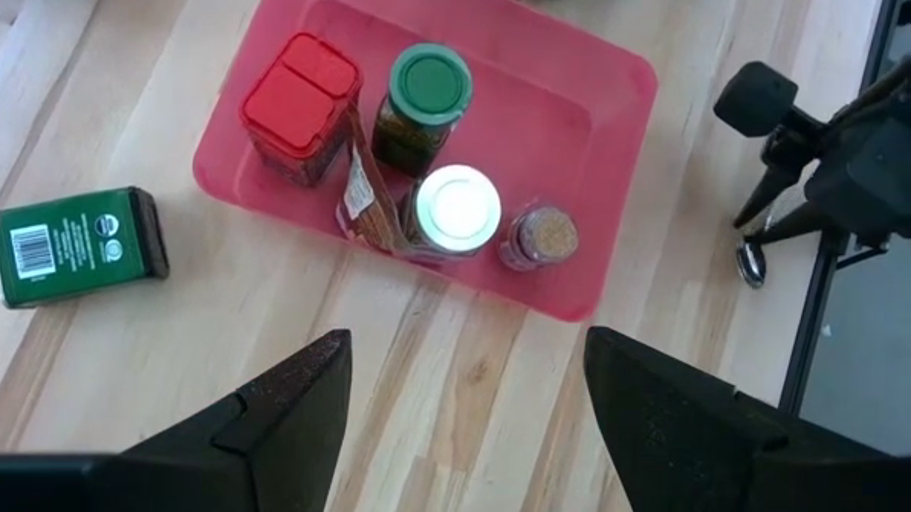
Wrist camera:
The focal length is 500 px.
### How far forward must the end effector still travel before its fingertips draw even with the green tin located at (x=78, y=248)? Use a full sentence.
The fingertips would draw even with the green tin located at (x=78, y=248) after a forward move of 6.9 inches.

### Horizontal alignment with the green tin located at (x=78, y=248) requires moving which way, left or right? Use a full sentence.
For alignment with the green tin located at (x=78, y=248), the direction of travel is left.

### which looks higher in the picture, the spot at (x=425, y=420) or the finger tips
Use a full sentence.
The finger tips are higher in the picture.

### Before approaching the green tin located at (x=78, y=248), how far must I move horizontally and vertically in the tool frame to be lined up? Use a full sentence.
To line the gripper up with the green tin located at (x=78, y=248) in its own frame, it should move 8.5 inches left and 1.4 inches down.

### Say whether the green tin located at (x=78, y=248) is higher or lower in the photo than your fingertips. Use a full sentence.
In the photo, the green tin located at (x=78, y=248) appears higher than the fingertips.

